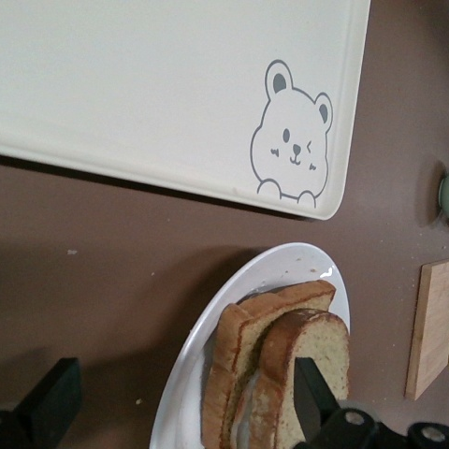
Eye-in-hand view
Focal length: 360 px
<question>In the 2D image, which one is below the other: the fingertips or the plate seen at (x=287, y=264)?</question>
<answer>In the 2D image, the fingertips are below the plate seen at (x=287, y=264).</answer>
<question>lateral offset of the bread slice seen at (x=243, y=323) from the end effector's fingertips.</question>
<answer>Estimate: 2.9 centimeters right.</answer>
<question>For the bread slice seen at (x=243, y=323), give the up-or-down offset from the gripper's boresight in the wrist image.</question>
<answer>Offset is 0.3 centimeters up.</answer>
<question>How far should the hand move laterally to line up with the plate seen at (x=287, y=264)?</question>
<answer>My estimate is 6.4 centimeters right.</answer>
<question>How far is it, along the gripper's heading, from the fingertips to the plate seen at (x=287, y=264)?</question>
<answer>9.5 centimeters along the approach axis.</answer>
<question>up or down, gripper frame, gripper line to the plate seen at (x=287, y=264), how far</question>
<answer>Move 2.9 centimeters up.</answer>
